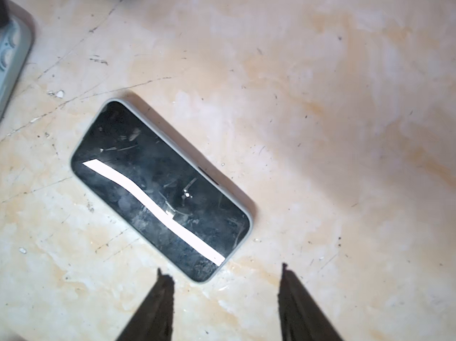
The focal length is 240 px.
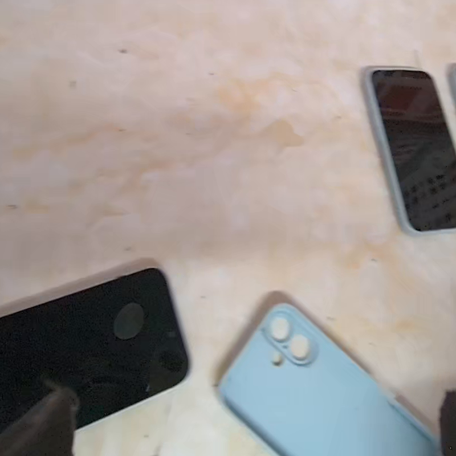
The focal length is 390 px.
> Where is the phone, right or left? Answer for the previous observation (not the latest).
left
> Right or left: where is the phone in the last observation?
right
